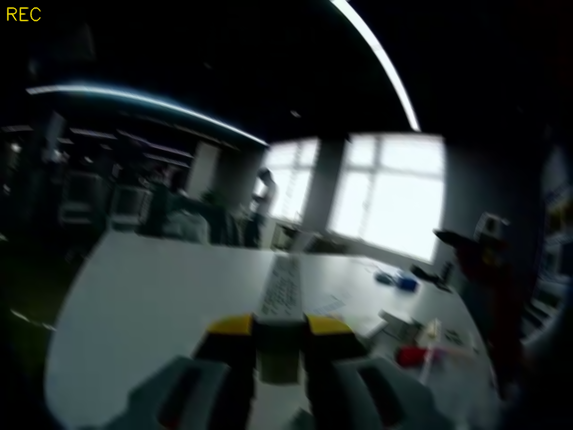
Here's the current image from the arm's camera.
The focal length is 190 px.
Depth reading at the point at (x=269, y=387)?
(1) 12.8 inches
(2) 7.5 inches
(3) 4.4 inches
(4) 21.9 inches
2
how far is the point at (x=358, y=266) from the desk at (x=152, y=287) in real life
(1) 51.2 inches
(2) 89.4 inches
1
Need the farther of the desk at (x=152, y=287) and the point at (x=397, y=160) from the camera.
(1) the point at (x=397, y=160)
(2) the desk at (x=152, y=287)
1
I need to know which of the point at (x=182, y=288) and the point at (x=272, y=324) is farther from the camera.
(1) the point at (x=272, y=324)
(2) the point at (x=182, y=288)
2
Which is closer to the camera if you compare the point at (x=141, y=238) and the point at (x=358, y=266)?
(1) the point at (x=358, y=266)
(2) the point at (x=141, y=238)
2
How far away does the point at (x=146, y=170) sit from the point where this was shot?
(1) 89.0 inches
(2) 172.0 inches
2
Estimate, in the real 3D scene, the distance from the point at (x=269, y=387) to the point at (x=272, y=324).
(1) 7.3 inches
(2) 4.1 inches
1
